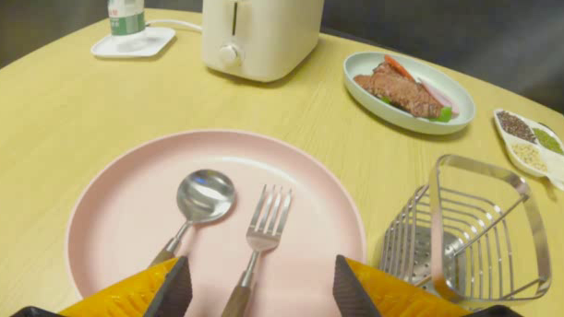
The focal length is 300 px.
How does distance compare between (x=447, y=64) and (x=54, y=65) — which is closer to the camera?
(x=54, y=65)

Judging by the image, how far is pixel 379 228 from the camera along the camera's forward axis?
24.0 centimetres

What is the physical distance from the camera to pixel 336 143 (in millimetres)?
314

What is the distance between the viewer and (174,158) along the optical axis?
0.251 metres

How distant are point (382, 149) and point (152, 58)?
0.373 metres

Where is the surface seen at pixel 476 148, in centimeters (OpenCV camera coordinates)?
(25.3, -1.1, 33.4)

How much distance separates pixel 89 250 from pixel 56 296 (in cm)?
5.5

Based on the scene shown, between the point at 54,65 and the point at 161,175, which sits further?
the point at 54,65

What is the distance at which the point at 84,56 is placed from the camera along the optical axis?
419 millimetres

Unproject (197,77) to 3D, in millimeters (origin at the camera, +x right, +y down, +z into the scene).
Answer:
(-115, -125, 387)

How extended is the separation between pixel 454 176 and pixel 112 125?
0.383m

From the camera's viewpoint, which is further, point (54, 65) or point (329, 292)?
point (54, 65)

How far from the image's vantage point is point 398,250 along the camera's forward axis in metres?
0.176

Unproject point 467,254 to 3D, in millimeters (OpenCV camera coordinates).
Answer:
(159, 97, 212)

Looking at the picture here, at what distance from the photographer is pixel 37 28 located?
0.596 metres

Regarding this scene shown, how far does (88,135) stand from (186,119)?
115 mm

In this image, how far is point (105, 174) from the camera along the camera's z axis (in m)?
0.205

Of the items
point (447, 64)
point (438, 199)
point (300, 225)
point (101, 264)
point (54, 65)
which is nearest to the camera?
point (438, 199)

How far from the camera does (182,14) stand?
2.017 feet

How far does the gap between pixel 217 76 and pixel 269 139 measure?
0.622ft

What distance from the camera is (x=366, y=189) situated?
270mm

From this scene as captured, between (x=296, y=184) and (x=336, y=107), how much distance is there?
0.160m

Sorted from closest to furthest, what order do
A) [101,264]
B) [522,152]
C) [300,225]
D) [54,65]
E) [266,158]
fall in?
[101,264] → [300,225] → [266,158] → [522,152] → [54,65]
